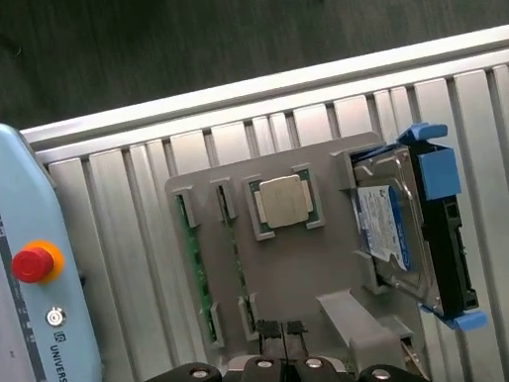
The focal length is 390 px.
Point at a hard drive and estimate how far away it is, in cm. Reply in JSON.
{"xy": [407, 179], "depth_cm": 23.0}
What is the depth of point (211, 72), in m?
1.209
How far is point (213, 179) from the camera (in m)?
0.366
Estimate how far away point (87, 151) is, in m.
0.369
